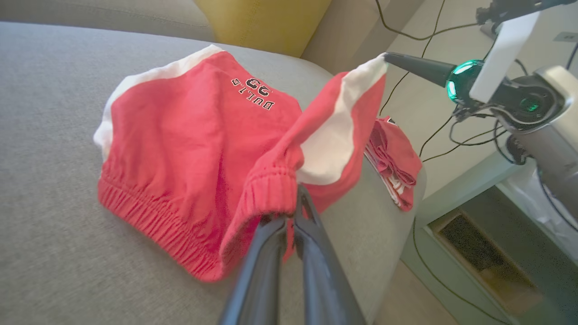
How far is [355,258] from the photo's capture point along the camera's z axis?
0.245 metres

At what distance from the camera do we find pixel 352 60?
2.464 ft

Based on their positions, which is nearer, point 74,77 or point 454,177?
point 74,77

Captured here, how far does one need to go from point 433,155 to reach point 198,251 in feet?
3.290

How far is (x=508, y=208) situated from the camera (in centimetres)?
67.4

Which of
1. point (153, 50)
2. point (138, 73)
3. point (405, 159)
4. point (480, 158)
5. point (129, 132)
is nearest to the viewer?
point (129, 132)

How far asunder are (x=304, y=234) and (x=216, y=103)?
0.560 feet

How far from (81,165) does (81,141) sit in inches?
0.90

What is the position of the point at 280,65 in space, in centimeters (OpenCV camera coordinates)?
(-2.0, -23.2, 47.6)

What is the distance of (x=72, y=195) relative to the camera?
0.134 m

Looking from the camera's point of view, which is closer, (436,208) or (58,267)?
(58,267)

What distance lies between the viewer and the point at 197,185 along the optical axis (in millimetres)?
146

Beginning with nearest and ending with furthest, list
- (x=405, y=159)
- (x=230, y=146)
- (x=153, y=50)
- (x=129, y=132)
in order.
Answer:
1. (x=129, y=132)
2. (x=230, y=146)
3. (x=153, y=50)
4. (x=405, y=159)

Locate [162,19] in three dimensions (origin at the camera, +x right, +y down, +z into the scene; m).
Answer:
(-0.281, -0.339, 0.474)

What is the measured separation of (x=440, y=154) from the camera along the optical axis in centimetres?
87.4

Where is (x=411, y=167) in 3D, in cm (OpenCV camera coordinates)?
(23.5, -0.8, 42.1)

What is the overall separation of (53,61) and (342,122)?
270mm

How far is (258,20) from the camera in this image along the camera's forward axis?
595 mm

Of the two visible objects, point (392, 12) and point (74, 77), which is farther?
point (392, 12)

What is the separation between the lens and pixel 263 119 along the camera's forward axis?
0.241 meters

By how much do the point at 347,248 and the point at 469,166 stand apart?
2.814ft

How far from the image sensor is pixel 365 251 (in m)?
0.262

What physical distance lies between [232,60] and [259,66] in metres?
0.127
